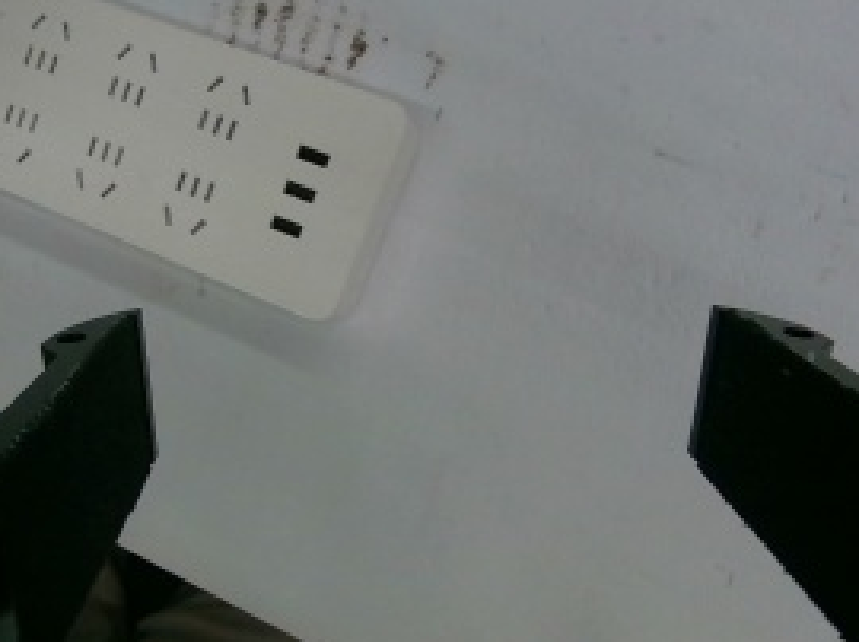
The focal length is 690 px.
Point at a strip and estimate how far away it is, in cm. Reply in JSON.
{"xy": [154, 147], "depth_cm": 27.1}
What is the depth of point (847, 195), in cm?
24.2
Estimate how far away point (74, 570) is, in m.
0.077
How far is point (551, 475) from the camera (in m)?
0.267
